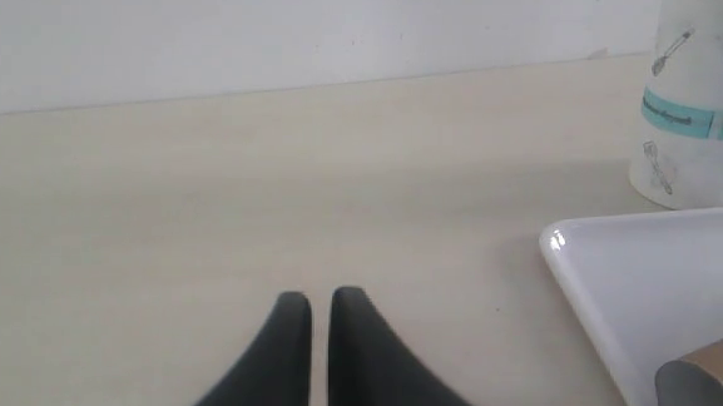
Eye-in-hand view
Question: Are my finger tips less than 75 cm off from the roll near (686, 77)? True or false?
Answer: true

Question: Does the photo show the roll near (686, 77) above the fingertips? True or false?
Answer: true

